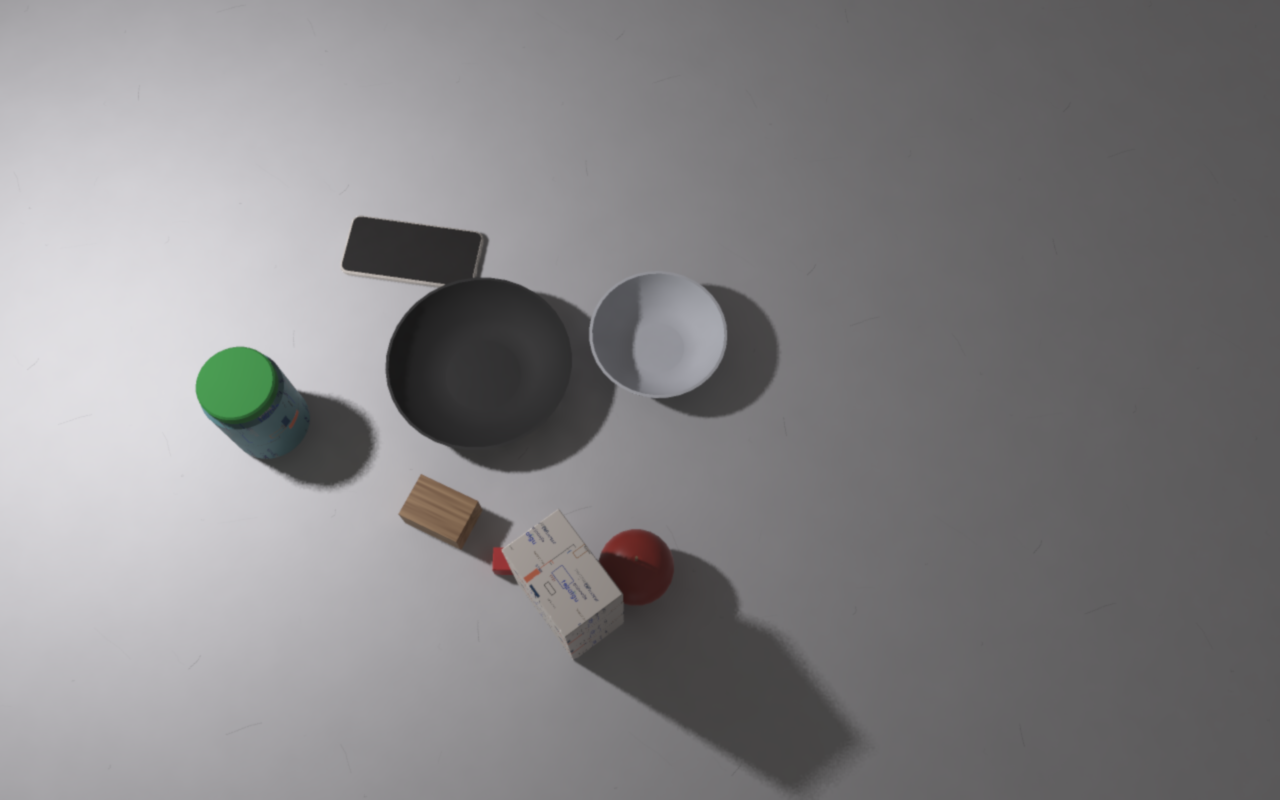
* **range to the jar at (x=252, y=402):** 1063 millimeters
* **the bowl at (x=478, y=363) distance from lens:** 1203 millimeters
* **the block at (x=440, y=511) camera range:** 1114 millimeters
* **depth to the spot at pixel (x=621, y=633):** 1111 millimeters
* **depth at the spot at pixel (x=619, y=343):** 1210 millimeters
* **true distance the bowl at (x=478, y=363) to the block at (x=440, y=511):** 175 millimeters
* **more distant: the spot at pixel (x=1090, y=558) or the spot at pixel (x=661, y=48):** the spot at pixel (x=661, y=48)
